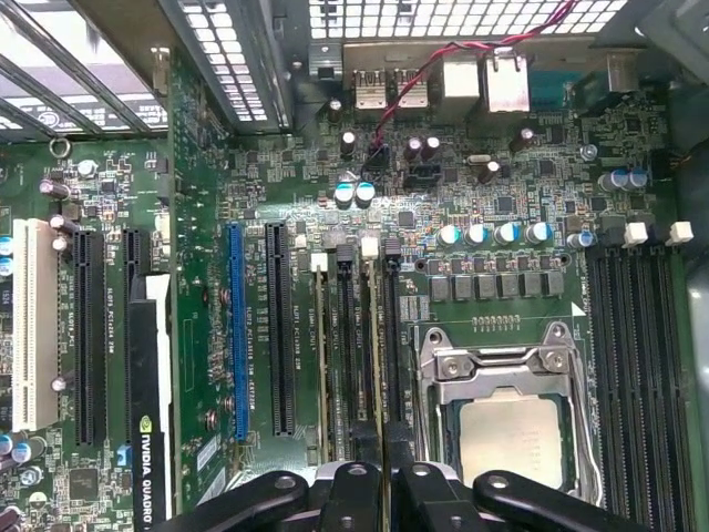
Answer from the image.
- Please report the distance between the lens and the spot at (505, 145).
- 204 millimeters
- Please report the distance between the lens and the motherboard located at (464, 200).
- 200 millimeters
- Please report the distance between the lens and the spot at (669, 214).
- 204 millimeters
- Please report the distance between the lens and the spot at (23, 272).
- 178 millimeters
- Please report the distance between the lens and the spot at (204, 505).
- 94 millimeters
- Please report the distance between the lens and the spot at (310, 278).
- 195 millimeters
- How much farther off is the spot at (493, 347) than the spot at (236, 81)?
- 42 millimeters
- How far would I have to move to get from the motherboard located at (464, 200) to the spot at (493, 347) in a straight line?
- 68 millimeters
